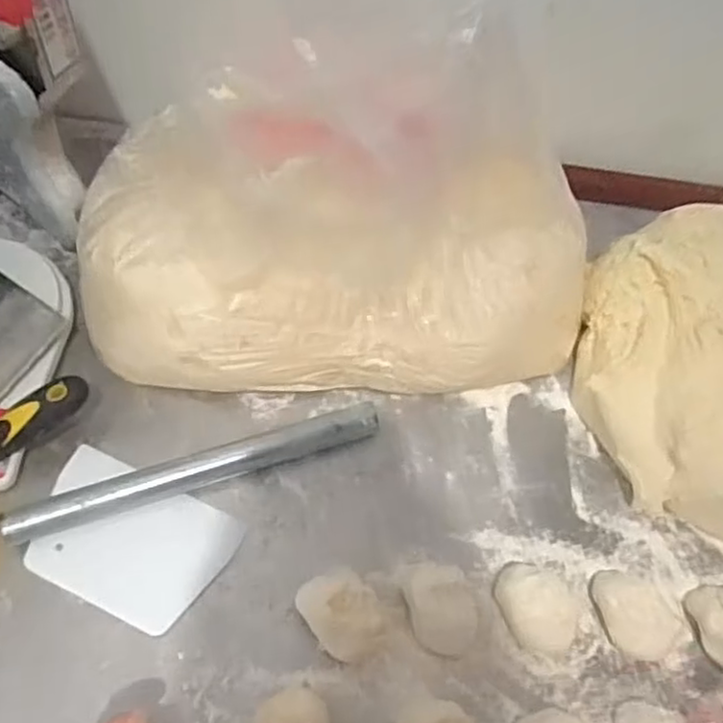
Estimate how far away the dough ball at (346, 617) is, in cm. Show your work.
Edges: (318, 575), (369, 655)
Actual span ≈ 6.7 cm
Apparent span = √((369 − 318)² + (655 − 575)²) = 95 px
Focal length ≈ 700 px
Distance from the camera = focal length × actual span ÷ apparent span = 700 × 6.7 ÷ 95 = 49.4 cm
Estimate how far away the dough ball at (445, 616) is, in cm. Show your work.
Edges: (441, 564), (441, 657)
Actual span ≈ 6.6 cm
Apparent span = 657 − 564 = 93 px
Distance from the camera = focal length × actual span ÷ apparent span = 700 × 6.6 ÷ 93 = 49.7 cm
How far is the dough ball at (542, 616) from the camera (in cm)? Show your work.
Edges: (536, 566), (536, 655)
Actual span ≈ 6.5 cm
Apparent span = 655 − 566 = 89 px
Distance from the camera = focal length × actual span ÷ apparent span = 700 × 6.5 ÷ 89 = 51.1 cm
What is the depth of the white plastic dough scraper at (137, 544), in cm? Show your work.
Edges: (55, 483), (225, 568)
Actual span ≈ 14.4 cm
Apparent span = √((225 − 55)² + (568 − 483)²) = 190 px
Distance from the camera = focal length × actual span ÷ apparent span = 700 × 14.4 ÷ 190 = 53.1 cm
